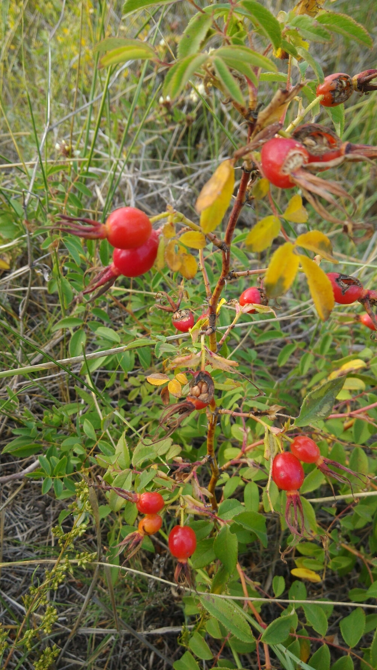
The thorny stem located at (226, 258) vs the yellow leaf located at (216, 197): is the first one nearer the camera? True or false?
False
What's the distance from my viewpoint to the pair of red berries located at (124, 242)? Reply in plain English.
Approximately 14.5 centimeters.
which of the cluster of rose hips located at (296, 475) and the green leaf located at (246, 57) does the camera see from farther away
Reply in plain English.
That would be the cluster of rose hips.
closest to cam between point (295, 157) and point (301, 565)? Reply in plain English.
Point (295, 157) sits closer.
